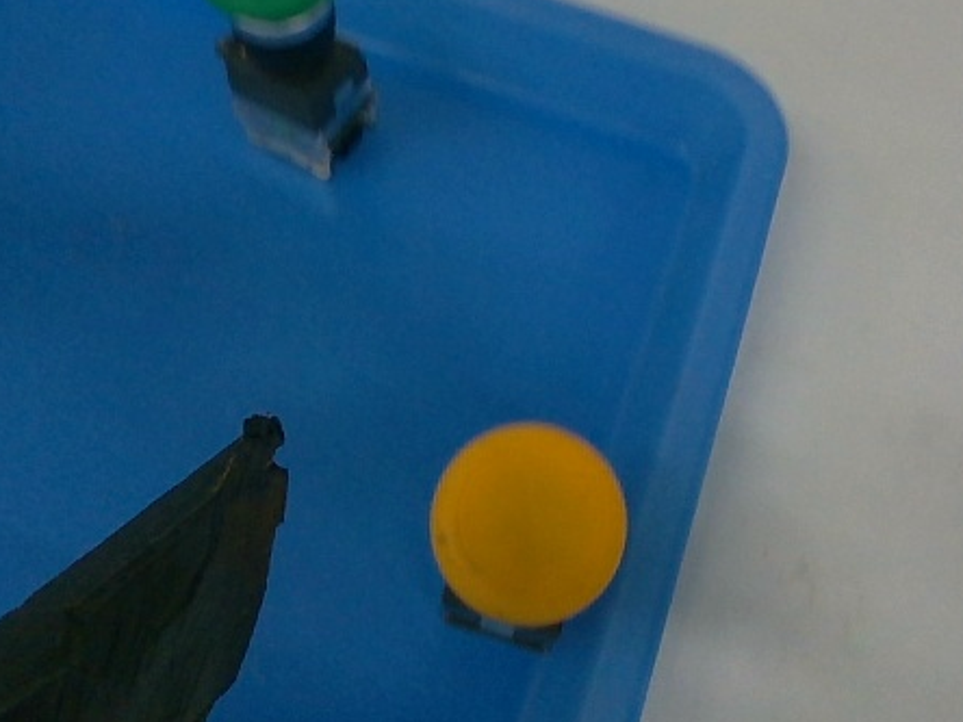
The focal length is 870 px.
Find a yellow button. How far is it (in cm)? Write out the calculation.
Location: (528, 519)
Opposite edges: (528, 423), (528, 625)
Apparent size = 625 − 423 = 202 px
Real size ≈ 3.8 cm
Distance = focal length × real size / apparent size = 870 × 3.8 / 202 = 16.4 cm
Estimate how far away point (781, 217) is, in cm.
29.9
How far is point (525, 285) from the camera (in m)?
0.28
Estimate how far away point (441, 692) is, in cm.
21.7
